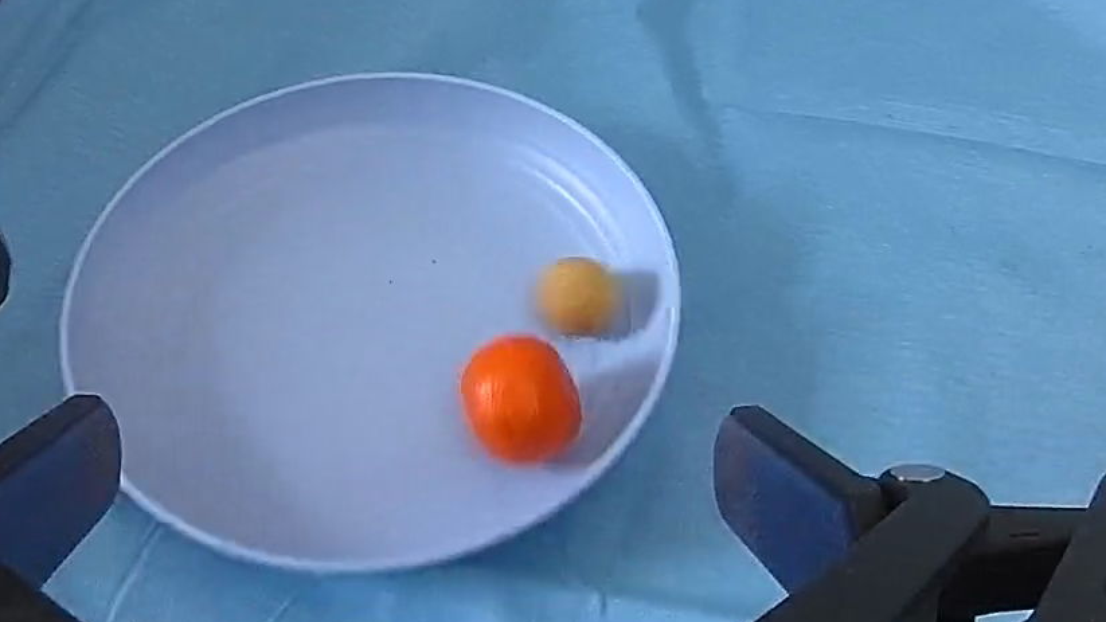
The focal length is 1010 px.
1. Across, is the small orange at x=514, y=388 bigger than 7 cm? (Y/N)
N
2. Which object, the blue cloth at x=895, y=121 or the small orange at x=514, y=388, has more distance to the camera?
the blue cloth
3. How far back from the lens is the plate at x=282, y=297? I need it in cm.
around 33.0 cm
